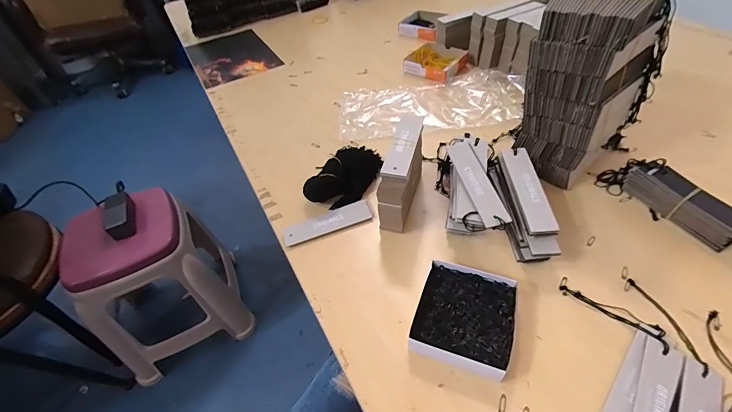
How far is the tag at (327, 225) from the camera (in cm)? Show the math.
Opposite edges: (282, 238), (370, 208)
Physical span ≈ 12.9 cm
Span in pixels = √((370 − 282)² + (238 − 208)²) = 93 px
Focal length ≈ 350 px
Depth = focal length × physical span ÷ span in pixels = 350 × 12.9 ÷ 93 = 48.5 cm
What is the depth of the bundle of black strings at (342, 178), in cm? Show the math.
Opposite edges: (314, 202), (370, 149)
Physical span ≈ 11.8 cm
Span in pixels = √((370 − 314)² + (202 − 149)²) = 77 px
Depth = focal length × physical span ÷ span in pixels = 350 × 11.8 ÷ 77 = 53.6 cm
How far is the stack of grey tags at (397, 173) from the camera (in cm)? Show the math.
Opposite edges: (420, 116), (382, 229)
Physical span ≈ 16.3 cm
Span in pixels = √((420 − 382)² + (229 − 116)²) = 119 px
Depth = focal length × physical span ÷ span in pixels = 350 × 16.3 ÷ 119 = 47.9 cm
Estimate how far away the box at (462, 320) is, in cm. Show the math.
Opposite edges: (417, 305), (514, 337)
Physical span ≈ 11.0 cm
Span in pixels = √((514 − 417)² + (337 − 305)²) = 102 px
Depth = focal length × physical span ÷ span in pixels = 350 × 11.0 ÷ 102 = 37.7 cm
